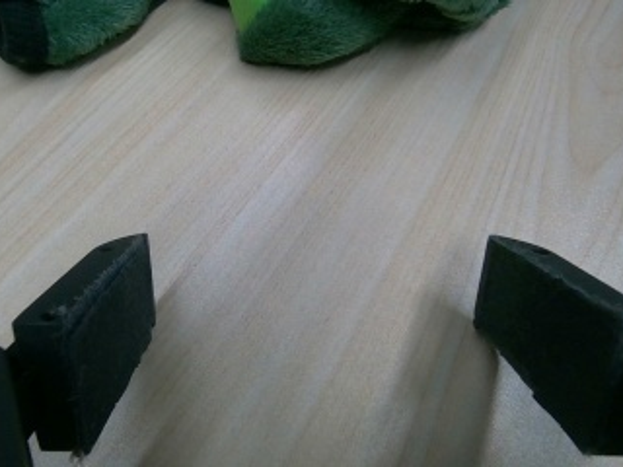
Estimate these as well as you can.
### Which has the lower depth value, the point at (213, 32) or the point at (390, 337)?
point at (390, 337)

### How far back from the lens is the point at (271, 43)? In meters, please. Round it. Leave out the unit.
0.13

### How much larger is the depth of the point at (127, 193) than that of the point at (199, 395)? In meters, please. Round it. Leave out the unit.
0.02

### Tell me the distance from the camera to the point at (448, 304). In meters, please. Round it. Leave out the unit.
0.11

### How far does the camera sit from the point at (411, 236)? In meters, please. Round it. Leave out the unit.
0.12

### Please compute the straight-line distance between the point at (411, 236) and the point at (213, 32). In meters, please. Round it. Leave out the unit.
0.10

